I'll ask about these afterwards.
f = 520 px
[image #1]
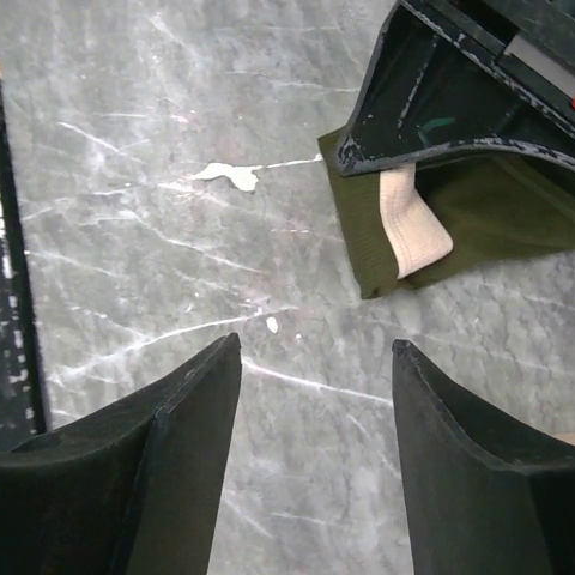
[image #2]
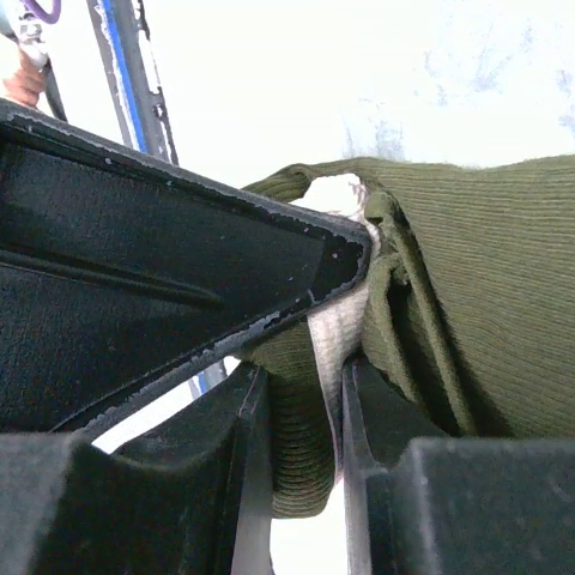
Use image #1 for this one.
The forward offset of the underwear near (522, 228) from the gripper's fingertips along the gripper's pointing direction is 10.2 centimetres.
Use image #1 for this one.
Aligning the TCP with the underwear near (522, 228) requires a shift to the right.
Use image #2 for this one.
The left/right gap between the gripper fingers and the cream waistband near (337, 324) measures 0.7 centimetres to the right.
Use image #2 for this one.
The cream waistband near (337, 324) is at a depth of 12.4 centimetres.
